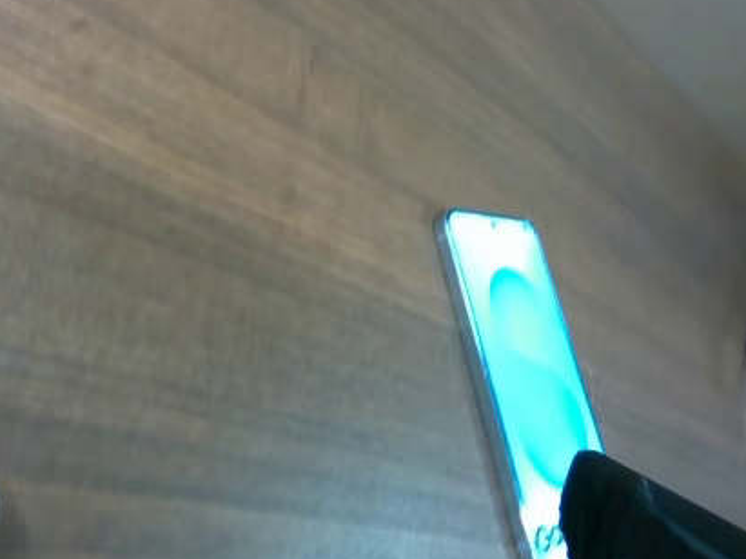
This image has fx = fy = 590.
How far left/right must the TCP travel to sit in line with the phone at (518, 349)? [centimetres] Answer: right 9.8cm
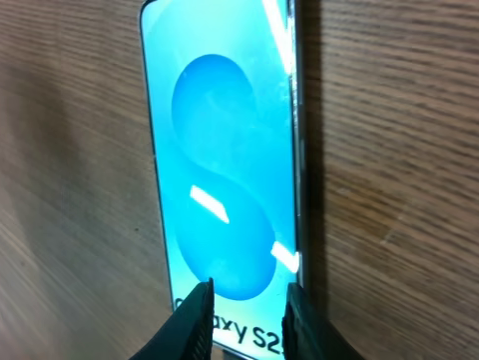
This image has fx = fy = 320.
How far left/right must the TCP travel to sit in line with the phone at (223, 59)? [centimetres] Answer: left 0.9cm
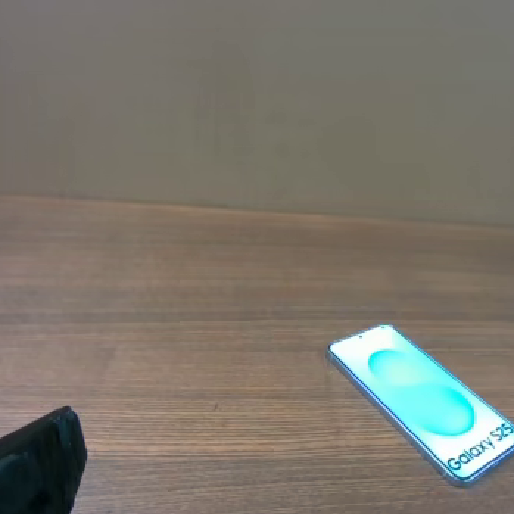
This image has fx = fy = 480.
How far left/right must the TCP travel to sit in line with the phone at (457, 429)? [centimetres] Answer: right 9.3cm
